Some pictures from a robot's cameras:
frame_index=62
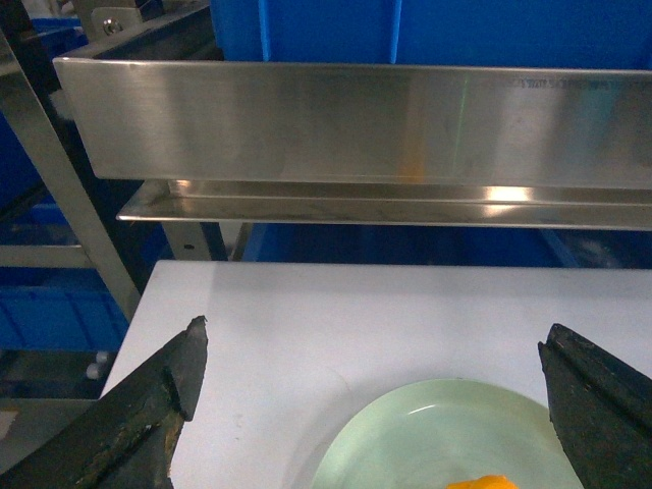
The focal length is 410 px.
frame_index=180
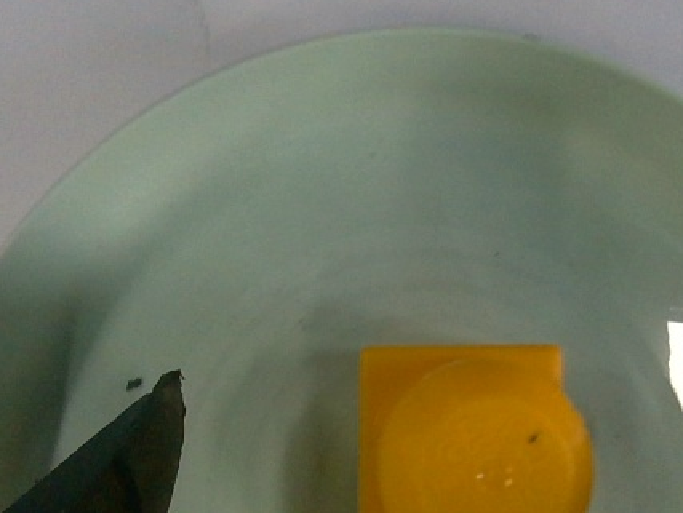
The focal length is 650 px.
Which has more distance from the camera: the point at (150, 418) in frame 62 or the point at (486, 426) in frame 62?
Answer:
The point at (486, 426) in frame 62
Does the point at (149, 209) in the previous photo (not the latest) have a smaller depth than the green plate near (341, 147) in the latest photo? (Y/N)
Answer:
N
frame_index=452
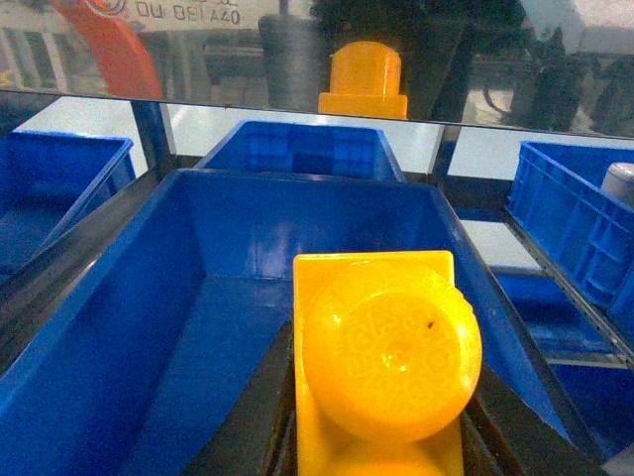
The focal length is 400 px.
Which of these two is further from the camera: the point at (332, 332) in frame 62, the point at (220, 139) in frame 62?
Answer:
The point at (332, 332) in frame 62
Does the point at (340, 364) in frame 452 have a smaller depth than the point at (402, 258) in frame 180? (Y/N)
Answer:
Y
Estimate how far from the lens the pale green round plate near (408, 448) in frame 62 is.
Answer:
248 millimetres
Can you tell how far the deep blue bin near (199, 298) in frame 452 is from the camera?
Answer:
577 millimetres
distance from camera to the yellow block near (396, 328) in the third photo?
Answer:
66 millimetres
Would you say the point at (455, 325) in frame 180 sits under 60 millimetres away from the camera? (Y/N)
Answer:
N
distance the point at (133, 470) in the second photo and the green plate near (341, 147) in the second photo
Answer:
75 millimetres
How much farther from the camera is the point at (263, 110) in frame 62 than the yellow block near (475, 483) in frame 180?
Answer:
155 millimetres
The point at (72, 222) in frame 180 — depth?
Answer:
123 millimetres
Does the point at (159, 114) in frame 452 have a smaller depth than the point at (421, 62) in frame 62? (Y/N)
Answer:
N
